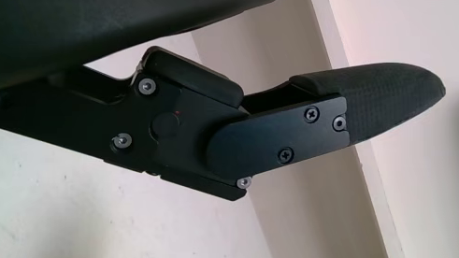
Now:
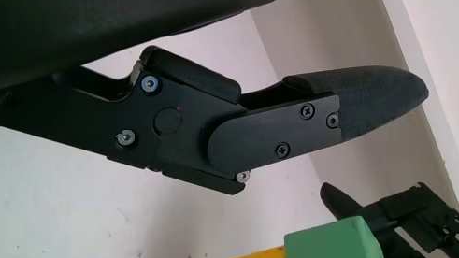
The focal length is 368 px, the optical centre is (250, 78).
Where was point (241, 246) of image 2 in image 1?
[149, 255]
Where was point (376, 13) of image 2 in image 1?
[304, 25]
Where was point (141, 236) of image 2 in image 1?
[30, 253]
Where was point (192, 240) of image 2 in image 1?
[92, 253]
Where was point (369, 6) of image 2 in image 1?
[299, 17]
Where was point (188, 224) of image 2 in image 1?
[89, 237]
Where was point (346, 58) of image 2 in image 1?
[274, 66]
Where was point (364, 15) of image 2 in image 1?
[293, 26]
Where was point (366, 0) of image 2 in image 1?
[296, 12]
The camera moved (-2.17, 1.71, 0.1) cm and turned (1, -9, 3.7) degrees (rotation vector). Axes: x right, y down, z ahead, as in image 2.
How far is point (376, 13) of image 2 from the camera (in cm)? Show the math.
Match in image 1: (304, 25)
Lens distortion: small
With the camera's turn undone = (304, 25) rotated by (-1, 9, -3.7) degrees = (361, 24)
Disparity in x = 361 - 376 = -15 px
Pixels from centre = 361 - 250 = 111 px
Depth = (focal length × move right - pixels from centre × move ahead) / disparity = (368 × (-2.17) - 111 × 0.1) / (-15) = (-798.56 - 11.1) / (-15) = -809.66 / (-15) = 54.0 cm
